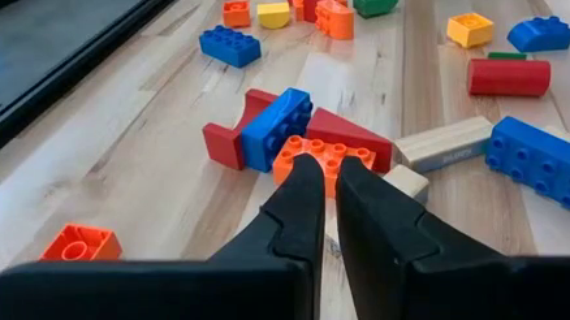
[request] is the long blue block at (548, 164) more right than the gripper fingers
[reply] Yep
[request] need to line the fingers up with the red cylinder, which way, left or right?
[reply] right
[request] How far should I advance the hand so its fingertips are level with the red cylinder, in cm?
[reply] 23.9
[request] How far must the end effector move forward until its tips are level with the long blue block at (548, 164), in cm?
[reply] 13.5
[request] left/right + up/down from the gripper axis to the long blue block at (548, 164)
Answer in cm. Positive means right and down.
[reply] [15.1, 6.7]
